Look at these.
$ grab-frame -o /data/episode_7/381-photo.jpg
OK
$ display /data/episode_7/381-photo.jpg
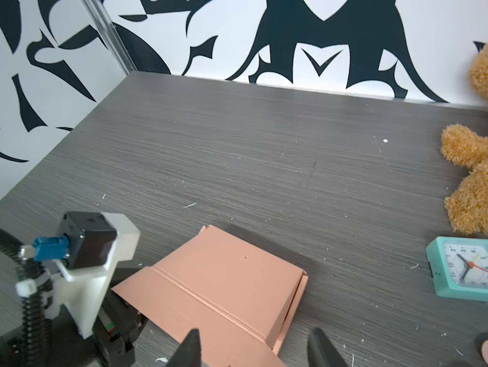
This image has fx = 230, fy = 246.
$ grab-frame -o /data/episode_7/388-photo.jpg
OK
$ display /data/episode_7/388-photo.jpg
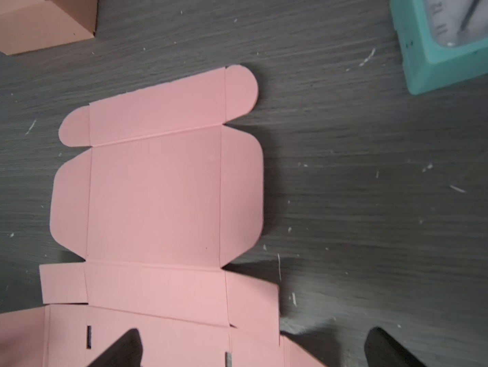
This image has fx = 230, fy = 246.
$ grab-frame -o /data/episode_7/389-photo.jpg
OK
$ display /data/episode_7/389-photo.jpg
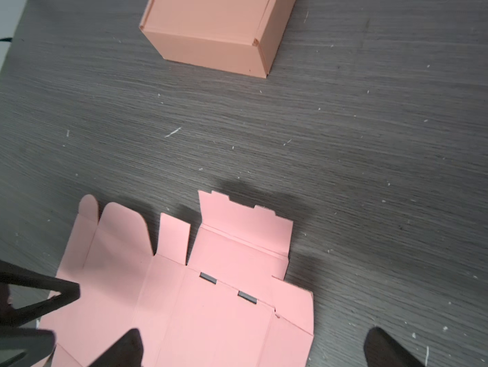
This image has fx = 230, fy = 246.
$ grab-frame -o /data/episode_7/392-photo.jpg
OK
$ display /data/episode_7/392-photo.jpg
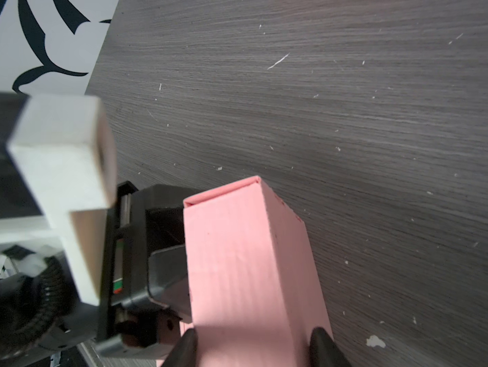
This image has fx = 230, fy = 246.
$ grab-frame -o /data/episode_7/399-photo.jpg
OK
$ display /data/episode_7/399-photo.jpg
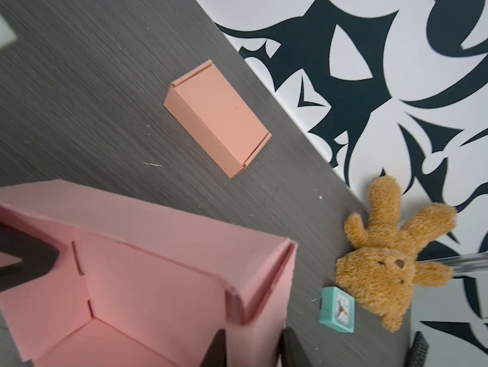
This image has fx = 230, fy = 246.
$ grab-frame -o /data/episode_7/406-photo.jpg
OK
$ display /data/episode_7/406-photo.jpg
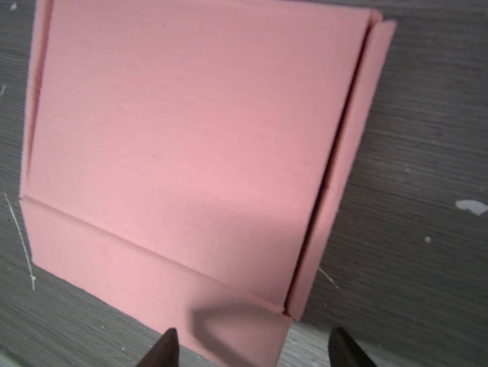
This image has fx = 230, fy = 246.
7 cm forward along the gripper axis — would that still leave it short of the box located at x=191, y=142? No
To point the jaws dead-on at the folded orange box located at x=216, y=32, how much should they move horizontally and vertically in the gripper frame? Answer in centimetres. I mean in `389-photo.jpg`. Left 3.5 cm; up 13.0 cm
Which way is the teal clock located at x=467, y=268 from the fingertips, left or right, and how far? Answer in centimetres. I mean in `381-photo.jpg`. Right 23.8 cm
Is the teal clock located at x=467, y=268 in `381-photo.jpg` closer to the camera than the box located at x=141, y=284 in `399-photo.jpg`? No
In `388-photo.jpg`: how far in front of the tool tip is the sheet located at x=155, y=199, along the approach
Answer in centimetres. 11.2 cm
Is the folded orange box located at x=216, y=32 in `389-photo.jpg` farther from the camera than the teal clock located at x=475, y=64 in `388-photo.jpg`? Yes
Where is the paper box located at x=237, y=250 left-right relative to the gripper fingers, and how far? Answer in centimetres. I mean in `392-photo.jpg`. Left 0.6 cm
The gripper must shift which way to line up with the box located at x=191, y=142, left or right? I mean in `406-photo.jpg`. Left
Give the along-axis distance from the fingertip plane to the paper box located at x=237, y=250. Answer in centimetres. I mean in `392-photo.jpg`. 1.3 cm
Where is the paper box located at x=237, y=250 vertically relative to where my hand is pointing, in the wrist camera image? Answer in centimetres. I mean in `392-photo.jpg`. Up 3.3 cm
